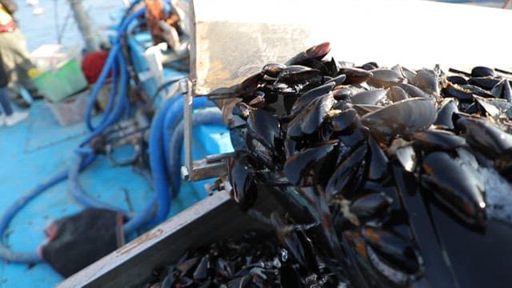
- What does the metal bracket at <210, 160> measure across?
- about 7.5 cm
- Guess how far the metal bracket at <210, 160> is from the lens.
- about 79.5 cm
